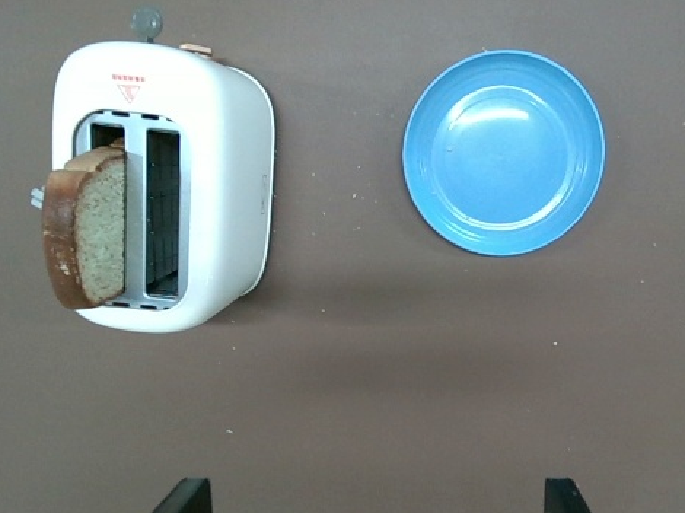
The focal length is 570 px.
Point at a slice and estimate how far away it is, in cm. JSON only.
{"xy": [85, 191], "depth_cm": 36.8}
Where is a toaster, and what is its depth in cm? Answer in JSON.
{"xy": [193, 117], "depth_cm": 41.5}
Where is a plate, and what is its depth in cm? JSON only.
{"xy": [503, 136], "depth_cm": 56.7}
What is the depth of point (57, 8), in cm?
54.5
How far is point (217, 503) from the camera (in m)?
0.661
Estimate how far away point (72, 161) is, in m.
0.379
